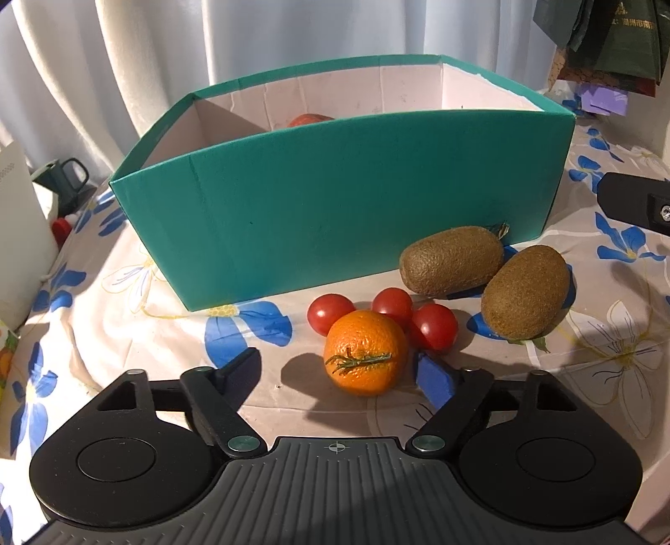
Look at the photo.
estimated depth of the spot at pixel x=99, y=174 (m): 0.41
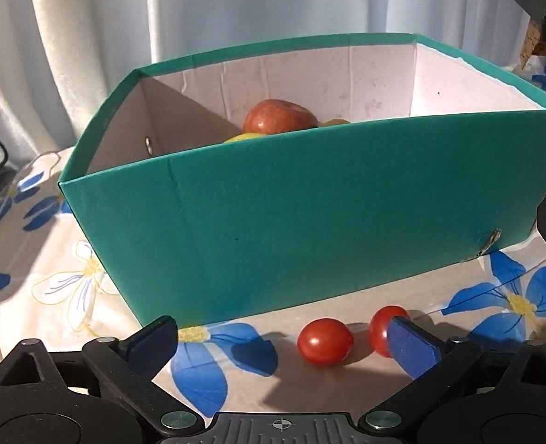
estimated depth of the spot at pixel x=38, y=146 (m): 0.41
